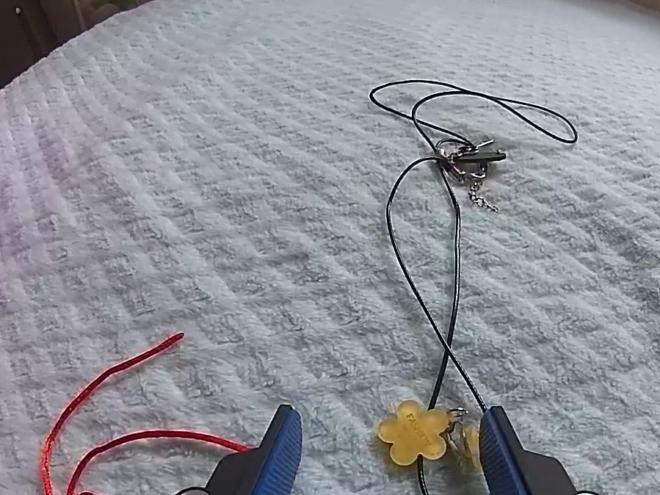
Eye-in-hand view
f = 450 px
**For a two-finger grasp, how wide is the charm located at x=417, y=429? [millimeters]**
20 mm

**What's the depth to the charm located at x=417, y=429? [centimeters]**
12.7 cm

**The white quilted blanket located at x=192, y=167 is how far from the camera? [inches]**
7.9 in

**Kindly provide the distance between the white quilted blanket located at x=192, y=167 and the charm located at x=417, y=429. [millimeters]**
164 mm

